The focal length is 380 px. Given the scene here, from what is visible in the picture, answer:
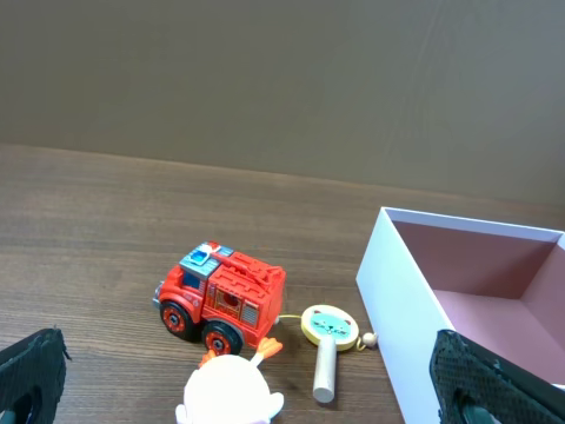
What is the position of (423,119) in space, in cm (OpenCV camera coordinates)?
(21.7, -14.4, 61.4)

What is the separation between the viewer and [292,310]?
1.185 ft

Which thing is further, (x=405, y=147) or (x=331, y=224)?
(x=405, y=147)

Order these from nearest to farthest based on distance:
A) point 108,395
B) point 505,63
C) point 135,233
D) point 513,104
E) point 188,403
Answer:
point 188,403, point 108,395, point 135,233, point 505,63, point 513,104

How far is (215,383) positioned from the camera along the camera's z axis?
8.97 inches

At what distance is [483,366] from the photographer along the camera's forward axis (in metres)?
0.078

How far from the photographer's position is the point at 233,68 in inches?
21.24

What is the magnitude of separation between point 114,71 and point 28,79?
0.410 ft

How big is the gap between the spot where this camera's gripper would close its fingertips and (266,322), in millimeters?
198

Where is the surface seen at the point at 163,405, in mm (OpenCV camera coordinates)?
(-82, 133, 254)

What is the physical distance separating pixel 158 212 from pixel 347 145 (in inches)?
12.63

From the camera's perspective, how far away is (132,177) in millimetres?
533

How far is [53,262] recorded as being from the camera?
352 mm

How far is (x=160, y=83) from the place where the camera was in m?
0.538

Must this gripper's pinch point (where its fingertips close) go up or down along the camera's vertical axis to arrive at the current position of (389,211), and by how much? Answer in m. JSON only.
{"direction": "up", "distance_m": 0.034}

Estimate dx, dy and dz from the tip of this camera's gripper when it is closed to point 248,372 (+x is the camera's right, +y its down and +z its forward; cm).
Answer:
(-1.2, 6.7, 14.3)

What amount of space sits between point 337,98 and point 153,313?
1.349 ft

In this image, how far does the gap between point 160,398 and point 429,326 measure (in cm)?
19.0

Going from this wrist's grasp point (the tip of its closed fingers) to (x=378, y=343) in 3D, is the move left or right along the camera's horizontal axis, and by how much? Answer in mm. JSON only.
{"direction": "right", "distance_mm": 92}

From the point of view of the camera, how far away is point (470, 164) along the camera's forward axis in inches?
26.22

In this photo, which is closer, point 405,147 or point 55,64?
point 55,64

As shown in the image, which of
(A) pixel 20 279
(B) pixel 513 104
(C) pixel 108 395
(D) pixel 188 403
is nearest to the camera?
(D) pixel 188 403

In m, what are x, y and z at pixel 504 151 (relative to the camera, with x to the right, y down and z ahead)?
(0.365, -0.100, 0.661)

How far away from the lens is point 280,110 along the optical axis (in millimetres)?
579

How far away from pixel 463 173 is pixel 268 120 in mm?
347

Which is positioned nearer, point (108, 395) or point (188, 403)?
point (188, 403)

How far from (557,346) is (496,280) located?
7.8 cm
